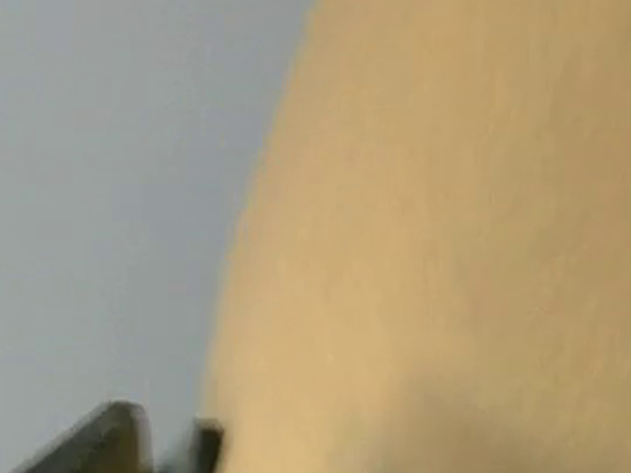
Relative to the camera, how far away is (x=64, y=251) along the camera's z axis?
619 millimetres

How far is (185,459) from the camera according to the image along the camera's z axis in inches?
11.59

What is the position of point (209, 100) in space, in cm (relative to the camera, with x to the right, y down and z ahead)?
(-6.0, -7.6, 59.5)

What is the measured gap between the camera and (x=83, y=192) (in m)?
0.61

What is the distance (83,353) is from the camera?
640 millimetres

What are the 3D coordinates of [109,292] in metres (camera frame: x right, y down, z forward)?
(-0.125, 0.035, 0.628)

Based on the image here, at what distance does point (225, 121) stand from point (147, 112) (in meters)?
0.04

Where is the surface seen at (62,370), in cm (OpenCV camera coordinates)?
(-15.8, 8.4, 64.3)

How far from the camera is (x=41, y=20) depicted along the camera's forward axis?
1.892 ft

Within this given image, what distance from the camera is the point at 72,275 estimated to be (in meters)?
0.62

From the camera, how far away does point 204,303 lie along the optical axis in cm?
63.3

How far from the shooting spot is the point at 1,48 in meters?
0.58

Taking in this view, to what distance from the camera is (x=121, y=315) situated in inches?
24.95
